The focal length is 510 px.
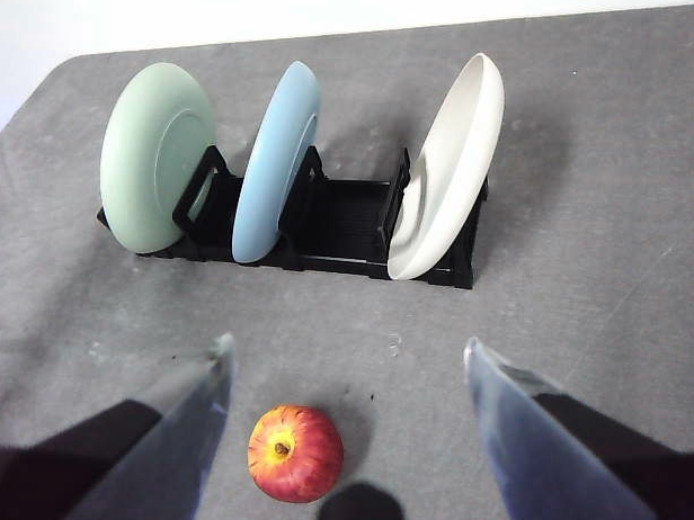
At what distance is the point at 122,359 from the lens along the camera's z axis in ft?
1.76

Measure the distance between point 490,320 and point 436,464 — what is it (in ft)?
0.43

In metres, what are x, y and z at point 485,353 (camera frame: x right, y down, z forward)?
(0.033, 0.022, 0.121)

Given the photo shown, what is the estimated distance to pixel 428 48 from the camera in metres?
0.68

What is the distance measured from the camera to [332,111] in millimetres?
659

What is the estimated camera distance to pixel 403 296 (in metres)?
0.49

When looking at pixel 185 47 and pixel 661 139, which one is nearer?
pixel 661 139

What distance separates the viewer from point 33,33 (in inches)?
35.93

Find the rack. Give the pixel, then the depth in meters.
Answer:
(344, 227), 0.546 meters

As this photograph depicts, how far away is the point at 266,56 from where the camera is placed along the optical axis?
0.77m

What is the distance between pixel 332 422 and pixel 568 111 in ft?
1.34

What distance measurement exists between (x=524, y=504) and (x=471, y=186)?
268mm

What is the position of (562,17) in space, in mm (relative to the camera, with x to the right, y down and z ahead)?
(270, -305, 634)

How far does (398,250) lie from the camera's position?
494 millimetres

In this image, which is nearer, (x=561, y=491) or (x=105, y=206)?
(x=561, y=491)

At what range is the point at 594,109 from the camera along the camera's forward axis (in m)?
0.54

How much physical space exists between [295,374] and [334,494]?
4.37 inches

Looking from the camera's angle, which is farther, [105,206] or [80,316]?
[80,316]

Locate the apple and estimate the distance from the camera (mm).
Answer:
(295, 453), 374 mm
